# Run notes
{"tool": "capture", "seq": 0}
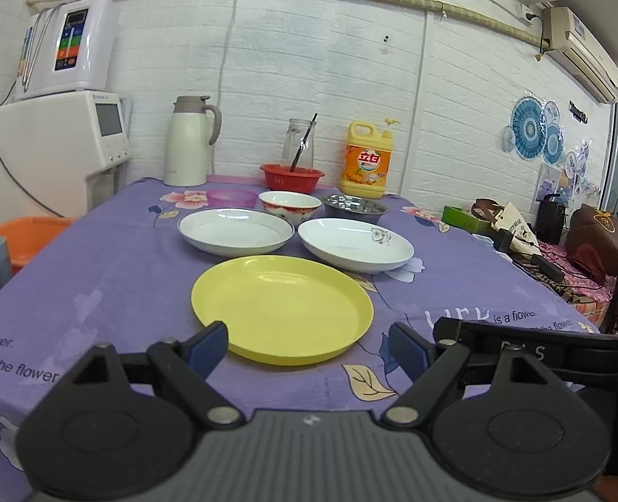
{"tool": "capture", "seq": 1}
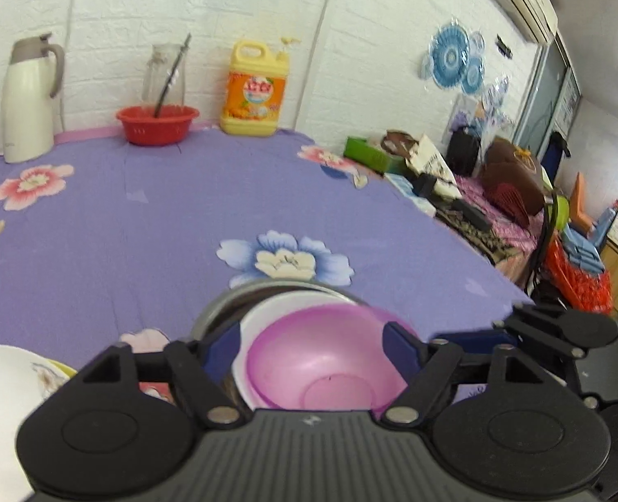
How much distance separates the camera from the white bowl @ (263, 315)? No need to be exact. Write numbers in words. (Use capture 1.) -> Eighteen centimetres
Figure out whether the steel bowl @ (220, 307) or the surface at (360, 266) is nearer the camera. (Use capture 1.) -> The steel bowl @ (220, 307)
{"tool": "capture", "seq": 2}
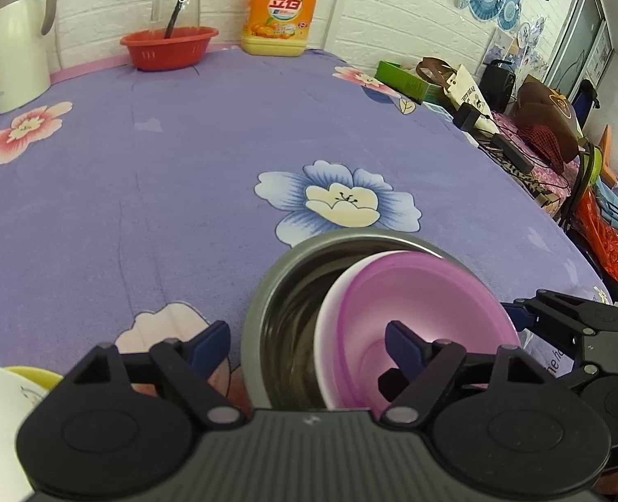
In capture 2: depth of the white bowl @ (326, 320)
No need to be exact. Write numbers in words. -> Twelve centimetres
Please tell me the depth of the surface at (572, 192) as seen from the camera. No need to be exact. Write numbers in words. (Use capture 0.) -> One hundred twenty-five centimetres
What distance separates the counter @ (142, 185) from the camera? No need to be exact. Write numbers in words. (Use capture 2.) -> Twenty-two centimetres
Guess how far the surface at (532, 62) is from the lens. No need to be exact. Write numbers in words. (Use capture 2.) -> One hundred twelve centimetres
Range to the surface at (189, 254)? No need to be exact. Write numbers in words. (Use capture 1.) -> Twenty-nine centimetres
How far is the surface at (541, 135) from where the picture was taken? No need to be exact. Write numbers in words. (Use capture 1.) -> One hundred ninety-seven centimetres
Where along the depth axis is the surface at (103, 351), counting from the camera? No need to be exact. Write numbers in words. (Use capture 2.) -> Eight centimetres
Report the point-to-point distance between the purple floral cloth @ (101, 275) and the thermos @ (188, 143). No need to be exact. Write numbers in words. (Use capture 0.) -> Fifty-four centimetres
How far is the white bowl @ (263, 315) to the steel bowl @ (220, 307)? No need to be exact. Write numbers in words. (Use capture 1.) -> Three centimetres
